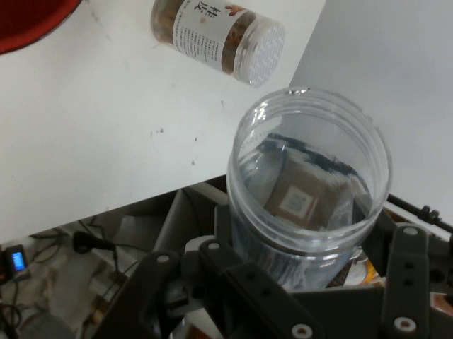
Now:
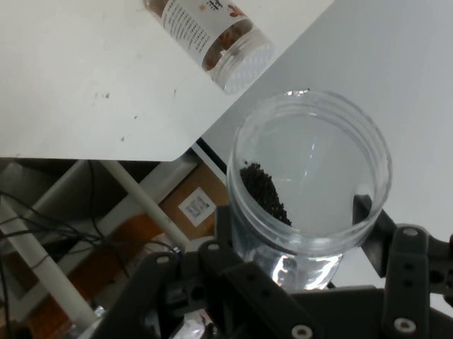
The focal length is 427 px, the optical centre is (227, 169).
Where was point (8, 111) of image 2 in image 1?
[83, 175]
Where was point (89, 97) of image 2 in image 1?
[146, 137]
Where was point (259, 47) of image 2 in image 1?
[266, 32]
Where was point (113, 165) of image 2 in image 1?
[205, 188]
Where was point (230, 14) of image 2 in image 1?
[229, 14]
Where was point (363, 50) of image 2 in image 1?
out of view
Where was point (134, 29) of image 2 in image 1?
[158, 64]
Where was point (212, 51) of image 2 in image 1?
[227, 55]
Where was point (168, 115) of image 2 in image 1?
[225, 126]
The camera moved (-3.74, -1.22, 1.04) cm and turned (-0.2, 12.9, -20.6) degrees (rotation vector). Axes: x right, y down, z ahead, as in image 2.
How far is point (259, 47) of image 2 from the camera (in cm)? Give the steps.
Match in image 1: (266, 32)
Lens distortion: small
Without the rotation = (266, 32) rotated by (0.2, -12.9, 20.6) degrees = (217, 37)
Shift in x = 217 − 259 = -42 px
Pixels from centre = 217 − 227 = -10 px
Depth = (focal length × move right − pixels from centre × move ahead) ÷ shift = (427 × (-3.74) − (-10) × 1.04) ÷ (-42) = (-1596.98 − (-10.4)) ÷ (-42) = -1586.58 ÷ (-42) = 37.8 cm
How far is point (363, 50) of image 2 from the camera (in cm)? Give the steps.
Match in image 1: out of view, so can't triangulate
Estimated depth ≈ 101.2 cm
